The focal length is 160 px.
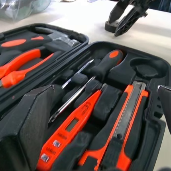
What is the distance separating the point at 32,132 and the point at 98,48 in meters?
0.244

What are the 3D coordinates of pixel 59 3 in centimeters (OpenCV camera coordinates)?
(-10.3, -32.9, 63.0)

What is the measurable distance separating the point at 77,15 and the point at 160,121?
1.536 ft

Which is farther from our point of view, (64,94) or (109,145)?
(64,94)

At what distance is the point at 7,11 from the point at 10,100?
361 mm

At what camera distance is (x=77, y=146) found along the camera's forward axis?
13.6cm

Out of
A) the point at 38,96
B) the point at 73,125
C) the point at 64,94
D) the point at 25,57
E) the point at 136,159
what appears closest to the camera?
the point at 38,96

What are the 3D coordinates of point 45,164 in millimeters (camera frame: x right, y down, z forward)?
(-31, 61, 124)

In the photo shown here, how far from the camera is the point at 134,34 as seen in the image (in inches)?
15.87

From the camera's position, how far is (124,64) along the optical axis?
243mm

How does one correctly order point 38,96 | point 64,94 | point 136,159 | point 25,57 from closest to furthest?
point 38,96
point 136,159
point 64,94
point 25,57

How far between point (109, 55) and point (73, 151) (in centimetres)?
17.1

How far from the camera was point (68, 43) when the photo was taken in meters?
0.292

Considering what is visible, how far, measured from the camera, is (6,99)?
0.168 metres

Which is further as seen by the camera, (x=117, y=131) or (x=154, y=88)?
(x=154, y=88)

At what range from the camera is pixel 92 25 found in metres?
0.445

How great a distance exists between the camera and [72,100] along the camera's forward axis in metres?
0.186

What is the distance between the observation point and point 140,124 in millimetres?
158

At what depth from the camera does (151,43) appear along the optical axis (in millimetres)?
367

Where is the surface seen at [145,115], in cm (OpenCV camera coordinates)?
(6.4, 3.2, 16.6)

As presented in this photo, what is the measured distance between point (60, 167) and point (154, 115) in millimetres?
106

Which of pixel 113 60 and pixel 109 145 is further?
pixel 113 60

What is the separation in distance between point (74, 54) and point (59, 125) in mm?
123
